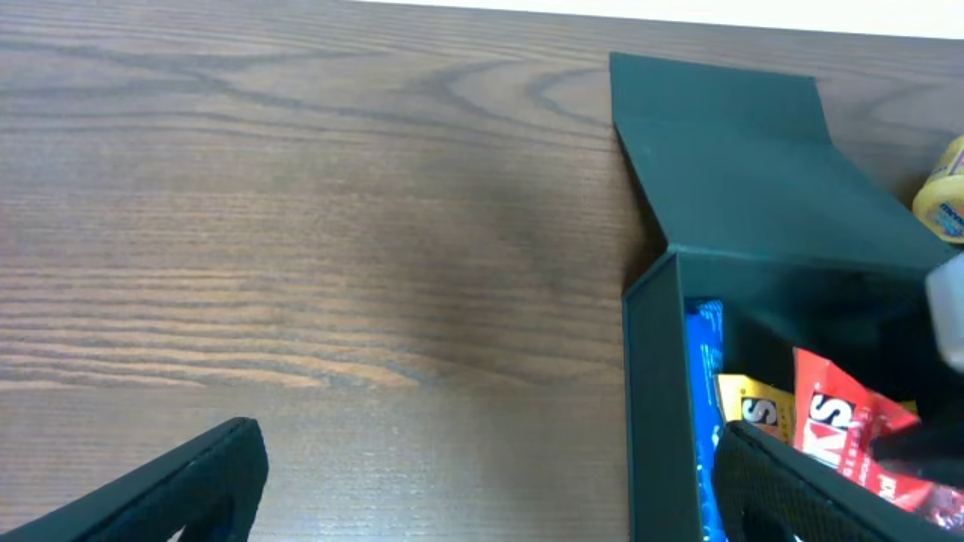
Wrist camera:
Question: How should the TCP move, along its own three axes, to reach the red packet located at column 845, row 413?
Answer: It's 182 mm to the right, 99 mm down and 118 mm forward in the gripper's frame.

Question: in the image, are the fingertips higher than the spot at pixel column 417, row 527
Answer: Yes.

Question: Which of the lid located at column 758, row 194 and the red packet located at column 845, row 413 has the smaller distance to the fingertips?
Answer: The red packet is nearest.

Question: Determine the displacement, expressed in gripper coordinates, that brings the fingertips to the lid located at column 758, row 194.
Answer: Measured from the fingertips in the tool frame, the lid located at column 758, row 194 lies 194 mm to the right, 31 mm down and 267 mm forward.

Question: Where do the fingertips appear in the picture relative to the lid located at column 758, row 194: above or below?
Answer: In the picture, the fingertips are below the lid located at column 758, row 194.

